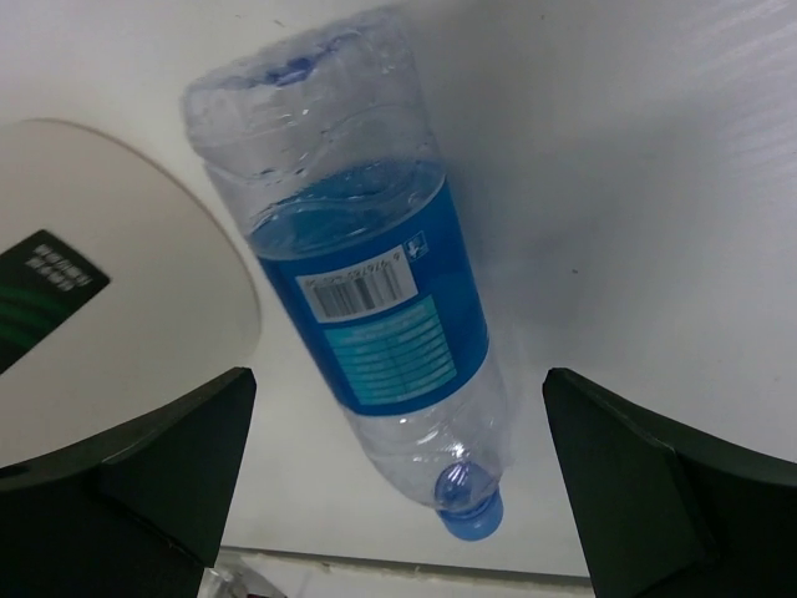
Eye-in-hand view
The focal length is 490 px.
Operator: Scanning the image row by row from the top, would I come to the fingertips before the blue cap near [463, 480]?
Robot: Yes.
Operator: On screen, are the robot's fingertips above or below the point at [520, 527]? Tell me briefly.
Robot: In the frame, the robot's fingertips are above the point at [520, 527].
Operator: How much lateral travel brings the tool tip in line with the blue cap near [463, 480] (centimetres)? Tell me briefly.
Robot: Should be 2.6 centimeters right.
